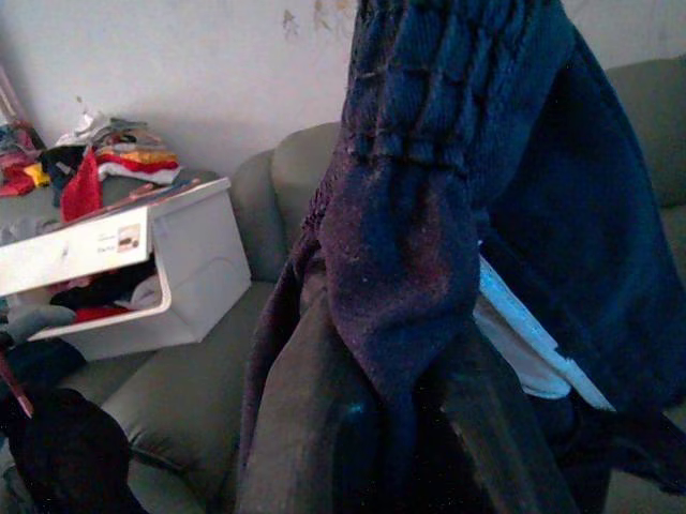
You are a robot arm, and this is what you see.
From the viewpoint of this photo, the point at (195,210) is 85.6 cm away.
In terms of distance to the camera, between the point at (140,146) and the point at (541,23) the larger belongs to the point at (140,146).
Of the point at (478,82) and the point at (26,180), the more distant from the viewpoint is the point at (26,180).
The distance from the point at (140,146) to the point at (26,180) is 31.3 cm.
